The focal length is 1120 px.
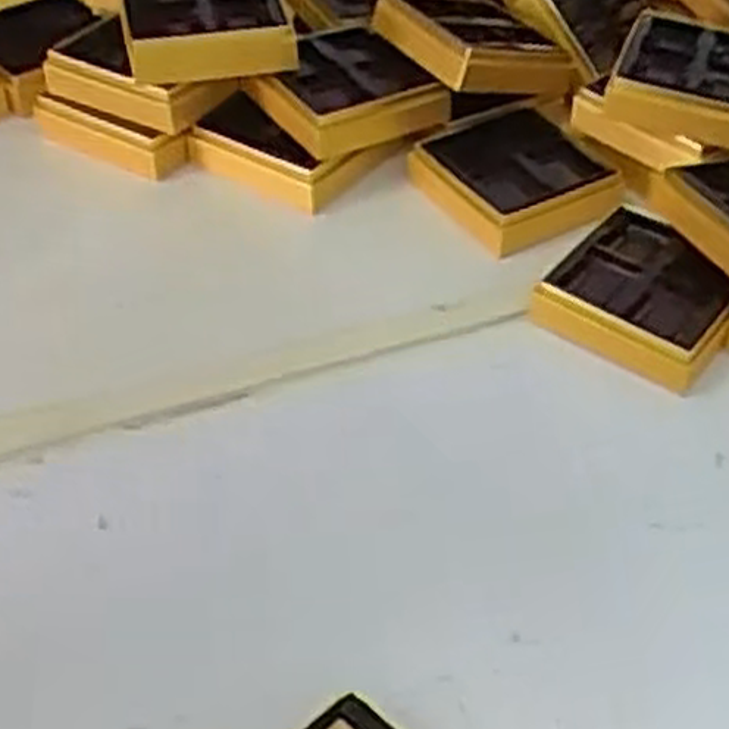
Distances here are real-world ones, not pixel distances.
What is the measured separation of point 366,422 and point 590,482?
0.385 ft

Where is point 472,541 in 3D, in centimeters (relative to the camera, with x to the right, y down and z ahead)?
(5.1, 8.2, 52.2)

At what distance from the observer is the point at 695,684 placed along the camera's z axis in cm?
45.8

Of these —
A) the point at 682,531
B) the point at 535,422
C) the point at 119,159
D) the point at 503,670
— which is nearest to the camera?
the point at 503,670

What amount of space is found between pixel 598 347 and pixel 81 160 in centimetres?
37.1

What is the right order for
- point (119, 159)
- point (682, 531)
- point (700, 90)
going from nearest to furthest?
point (682, 531)
point (700, 90)
point (119, 159)

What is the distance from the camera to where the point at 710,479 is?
546 millimetres

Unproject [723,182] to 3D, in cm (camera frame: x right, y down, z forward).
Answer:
(21.3, -10.8, 64.0)

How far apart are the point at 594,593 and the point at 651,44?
0.370 metres

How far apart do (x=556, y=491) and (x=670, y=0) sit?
43.0 cm

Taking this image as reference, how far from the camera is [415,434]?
566 millimetres

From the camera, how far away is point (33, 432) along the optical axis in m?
0.573

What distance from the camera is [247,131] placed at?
73.2 centimetres

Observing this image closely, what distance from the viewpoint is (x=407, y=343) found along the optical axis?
0.617 meters

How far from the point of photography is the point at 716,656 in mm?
467

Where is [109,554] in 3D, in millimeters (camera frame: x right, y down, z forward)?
(-114, 86, 533)

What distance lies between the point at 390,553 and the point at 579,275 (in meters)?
0.203

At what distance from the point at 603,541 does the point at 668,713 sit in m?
0.090

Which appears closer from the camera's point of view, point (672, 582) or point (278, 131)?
point (672, 582)

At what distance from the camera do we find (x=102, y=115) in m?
0.749

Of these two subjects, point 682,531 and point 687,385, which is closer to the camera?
point 682,531

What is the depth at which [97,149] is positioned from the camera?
756mm

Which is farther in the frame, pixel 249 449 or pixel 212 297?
pixel 212 297
